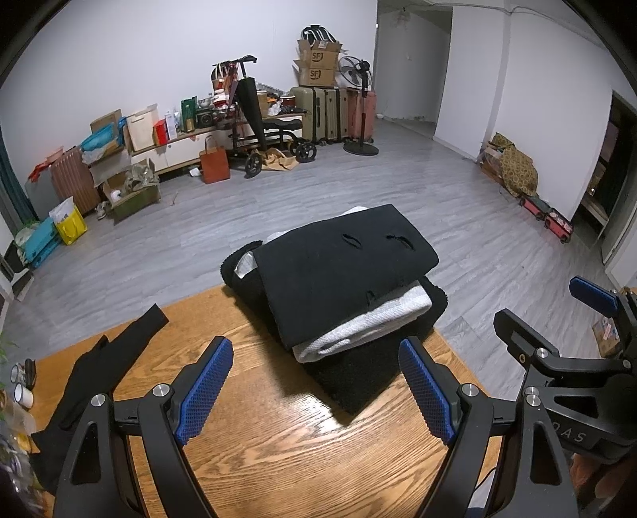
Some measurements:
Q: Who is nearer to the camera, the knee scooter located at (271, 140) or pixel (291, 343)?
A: pixel (291, 343)
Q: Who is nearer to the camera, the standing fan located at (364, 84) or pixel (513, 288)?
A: pixel (513, 288)
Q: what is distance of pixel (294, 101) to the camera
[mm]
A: 2170
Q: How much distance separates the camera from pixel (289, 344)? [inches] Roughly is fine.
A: 13
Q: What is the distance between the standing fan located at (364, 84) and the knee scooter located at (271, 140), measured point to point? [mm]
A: 1239
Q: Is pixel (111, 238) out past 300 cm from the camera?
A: no
